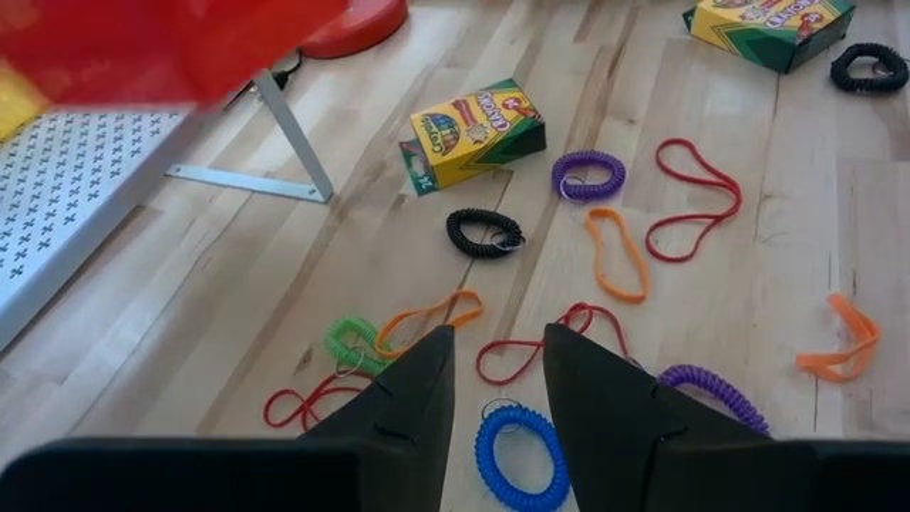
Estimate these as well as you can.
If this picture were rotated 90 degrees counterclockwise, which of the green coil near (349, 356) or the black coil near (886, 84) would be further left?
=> The black coil.
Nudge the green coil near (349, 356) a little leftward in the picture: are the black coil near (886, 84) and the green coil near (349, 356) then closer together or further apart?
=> Further apart.
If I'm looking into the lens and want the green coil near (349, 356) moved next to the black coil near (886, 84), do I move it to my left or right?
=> Left.
